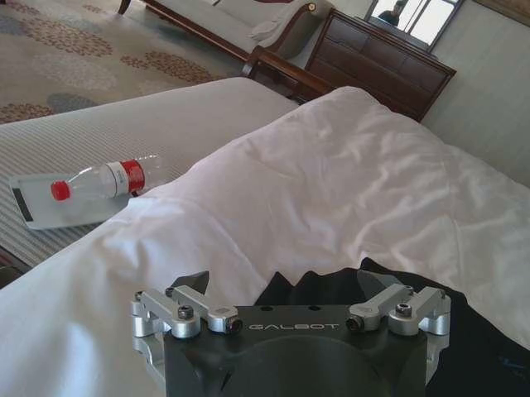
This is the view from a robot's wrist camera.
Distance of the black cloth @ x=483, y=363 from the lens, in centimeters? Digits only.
40.0

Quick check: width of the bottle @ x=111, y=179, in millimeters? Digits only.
60

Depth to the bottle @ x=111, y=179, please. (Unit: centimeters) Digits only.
57.9

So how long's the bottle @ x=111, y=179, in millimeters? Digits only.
212

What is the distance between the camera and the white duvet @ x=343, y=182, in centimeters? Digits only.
67.2

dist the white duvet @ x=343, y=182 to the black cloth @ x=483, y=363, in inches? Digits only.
14.9

